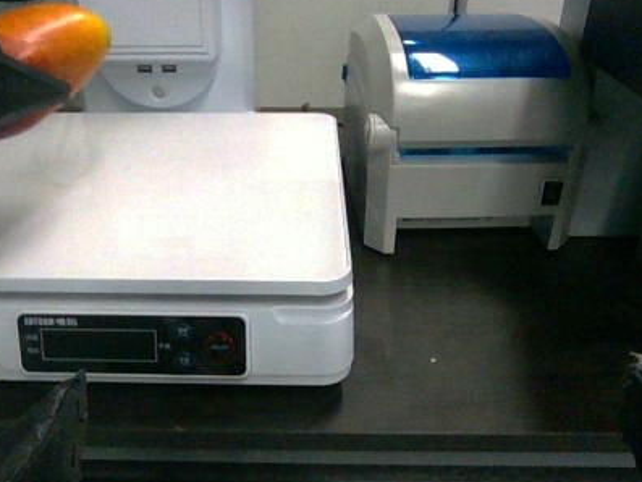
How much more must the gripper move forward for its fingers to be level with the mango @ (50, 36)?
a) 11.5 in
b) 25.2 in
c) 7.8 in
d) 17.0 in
a)
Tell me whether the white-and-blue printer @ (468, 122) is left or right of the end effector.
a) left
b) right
b)
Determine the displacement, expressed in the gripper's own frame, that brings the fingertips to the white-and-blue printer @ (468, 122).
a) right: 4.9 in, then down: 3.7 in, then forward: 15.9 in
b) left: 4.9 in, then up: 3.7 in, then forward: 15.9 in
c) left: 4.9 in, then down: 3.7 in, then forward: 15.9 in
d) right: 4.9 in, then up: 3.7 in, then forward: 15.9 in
a)
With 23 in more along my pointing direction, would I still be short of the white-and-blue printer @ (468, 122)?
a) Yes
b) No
b)
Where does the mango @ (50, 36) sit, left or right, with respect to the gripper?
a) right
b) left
b)
